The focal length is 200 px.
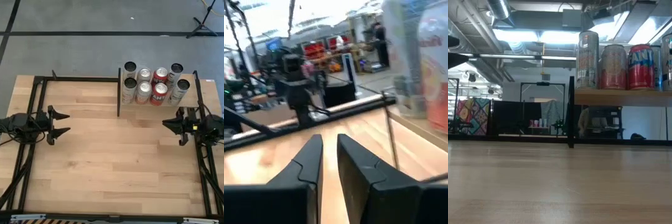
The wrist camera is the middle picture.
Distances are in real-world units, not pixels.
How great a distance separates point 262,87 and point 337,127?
1.940 metres

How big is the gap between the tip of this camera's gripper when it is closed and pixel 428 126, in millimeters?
169

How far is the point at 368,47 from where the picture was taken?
17.868ft

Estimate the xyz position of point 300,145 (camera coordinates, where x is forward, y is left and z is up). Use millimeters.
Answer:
(627, 113, -105)

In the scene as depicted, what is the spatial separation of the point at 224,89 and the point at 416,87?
2414 mm

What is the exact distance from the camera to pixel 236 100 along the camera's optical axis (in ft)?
7.097

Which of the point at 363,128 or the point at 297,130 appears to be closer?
the point at 363,128

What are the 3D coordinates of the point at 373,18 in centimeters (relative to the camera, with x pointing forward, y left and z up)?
(534.5, -95.2, 241.3)

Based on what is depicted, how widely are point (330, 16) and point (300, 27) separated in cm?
80.1

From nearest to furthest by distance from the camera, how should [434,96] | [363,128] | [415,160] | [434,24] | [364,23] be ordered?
[434,24], [434,96], [415,160], [363,128], [364,23]

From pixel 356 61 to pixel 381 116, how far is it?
497.8 cm

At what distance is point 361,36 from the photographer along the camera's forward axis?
5333 millimetres

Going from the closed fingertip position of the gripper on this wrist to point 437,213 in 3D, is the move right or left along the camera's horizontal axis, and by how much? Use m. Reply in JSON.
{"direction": "right", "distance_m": 0.021}

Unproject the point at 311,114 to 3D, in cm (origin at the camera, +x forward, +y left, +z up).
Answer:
(78.3, 9.7, -0.9)

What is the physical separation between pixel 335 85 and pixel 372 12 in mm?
3169

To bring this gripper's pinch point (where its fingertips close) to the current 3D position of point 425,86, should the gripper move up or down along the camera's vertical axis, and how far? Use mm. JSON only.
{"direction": "up", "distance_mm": 44}

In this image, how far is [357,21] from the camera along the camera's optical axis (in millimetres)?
5235

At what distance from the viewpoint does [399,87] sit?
0.909 ft

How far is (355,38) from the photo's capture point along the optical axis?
529.0 cm

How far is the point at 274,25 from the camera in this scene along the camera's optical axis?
15.630 feet

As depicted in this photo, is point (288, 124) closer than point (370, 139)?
No

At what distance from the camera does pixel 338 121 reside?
759 millimetres

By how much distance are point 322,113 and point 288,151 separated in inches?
9.95

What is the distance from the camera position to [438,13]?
0.595 feet

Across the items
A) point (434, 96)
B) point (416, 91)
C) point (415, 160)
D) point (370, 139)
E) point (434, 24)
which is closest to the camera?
point (434, 24)

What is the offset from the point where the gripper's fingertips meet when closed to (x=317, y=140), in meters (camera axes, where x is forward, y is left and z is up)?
(-0.015, 0.006, 0.005)

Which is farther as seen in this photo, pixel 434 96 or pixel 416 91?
pixel 416 91
